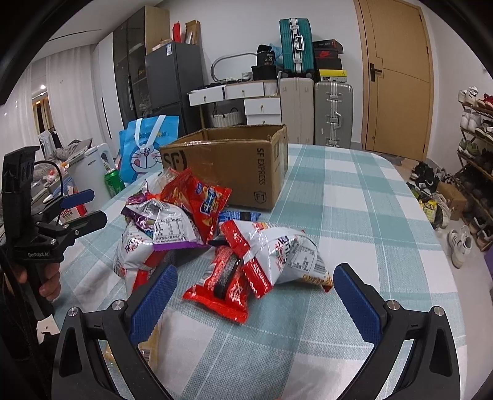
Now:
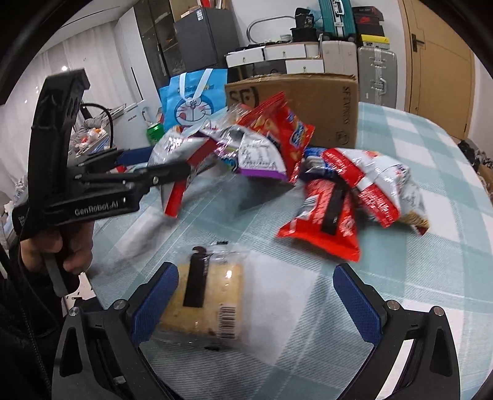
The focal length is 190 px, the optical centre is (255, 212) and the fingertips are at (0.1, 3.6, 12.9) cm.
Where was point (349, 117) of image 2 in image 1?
[265, 177]
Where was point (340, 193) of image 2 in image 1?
[234, 262]
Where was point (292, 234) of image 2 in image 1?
[194, 297]
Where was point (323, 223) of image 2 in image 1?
[215, 290]
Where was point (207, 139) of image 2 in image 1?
[133, 212]
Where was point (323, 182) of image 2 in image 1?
[225, 250]
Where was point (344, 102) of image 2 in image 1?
[258, 164]
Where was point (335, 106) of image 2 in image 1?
[251, 167]
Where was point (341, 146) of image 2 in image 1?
[259, 205]
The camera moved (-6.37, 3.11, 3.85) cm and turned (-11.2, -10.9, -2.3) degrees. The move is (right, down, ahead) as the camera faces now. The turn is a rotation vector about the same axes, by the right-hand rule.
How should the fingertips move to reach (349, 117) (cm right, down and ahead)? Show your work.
Same point in image 1: (265, 177)
Lens distortion: too large to triangulate
Depth by eye ≈ 21.5 cm
Right of the camera ≈ 13.1 cm
Down from the camera ≈ -13.3 cm
Offset = (right, down, depth) - fingertips = (13.1, -13.3, 21.5) - (0.1, 3.6, 12.9) = (13.0, -16.9, 8.6) cm
Between the fingers? no
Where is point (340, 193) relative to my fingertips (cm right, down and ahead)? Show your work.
Same point in image 1: (234, 262)
Lens distortion: too large to triangulate
Depth by eye ≈ 16.3 cm
Right of the camera ≈ 8.0 cm
Down from the camera ≈ -1.8 cm
Offset = (right, down, depth) - fingertips = (8.0, -1.8, 16.3) - (0.1, 3.6, 12.9) = (7.9, -5.4, 3.4) cm
Between the fingers? no
